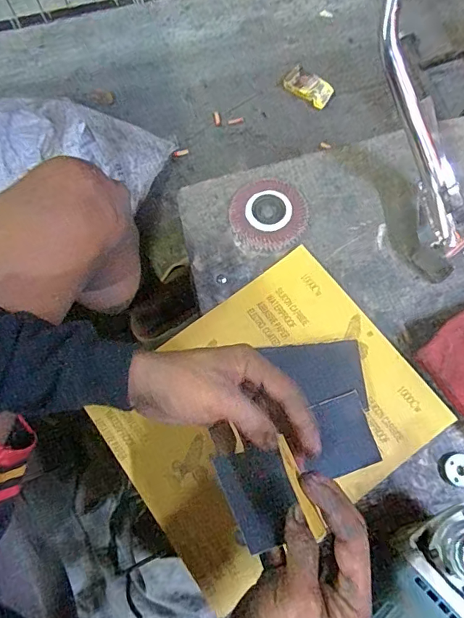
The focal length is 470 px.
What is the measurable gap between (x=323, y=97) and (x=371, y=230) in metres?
0.707

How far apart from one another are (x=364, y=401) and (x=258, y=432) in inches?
5.94

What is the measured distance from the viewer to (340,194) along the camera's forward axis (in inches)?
20.87

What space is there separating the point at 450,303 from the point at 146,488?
1.171ft

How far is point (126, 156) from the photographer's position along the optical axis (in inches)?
37.47

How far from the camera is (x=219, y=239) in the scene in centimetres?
51.5

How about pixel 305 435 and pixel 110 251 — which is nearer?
pixel 305 435

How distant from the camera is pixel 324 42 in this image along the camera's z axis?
3.854 feet

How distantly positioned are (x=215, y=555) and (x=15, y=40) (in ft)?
4.110

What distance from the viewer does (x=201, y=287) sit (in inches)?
19.65

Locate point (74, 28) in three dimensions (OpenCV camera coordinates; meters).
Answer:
(-0.388, -0.690, 1.150)

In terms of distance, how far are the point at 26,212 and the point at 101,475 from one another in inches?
21.19

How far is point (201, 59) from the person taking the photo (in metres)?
1.169

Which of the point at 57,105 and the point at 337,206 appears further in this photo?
the point at 57,105

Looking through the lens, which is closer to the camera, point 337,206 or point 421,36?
point 337,206

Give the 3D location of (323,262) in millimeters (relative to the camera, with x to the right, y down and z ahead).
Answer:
(97, -50, 500)

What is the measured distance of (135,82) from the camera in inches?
45.11

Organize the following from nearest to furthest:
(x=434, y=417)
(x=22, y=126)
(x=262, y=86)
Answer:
(x=434, y=417) → (x=22, y=126) → (x=262, y=86)

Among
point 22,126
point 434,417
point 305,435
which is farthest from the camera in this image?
point 22,126

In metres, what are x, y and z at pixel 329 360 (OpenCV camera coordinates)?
(0.097, 0.051, 0.465)

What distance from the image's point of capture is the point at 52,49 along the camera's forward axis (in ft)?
3.870

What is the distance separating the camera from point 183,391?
328 mm

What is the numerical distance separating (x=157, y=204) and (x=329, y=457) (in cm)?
72.0
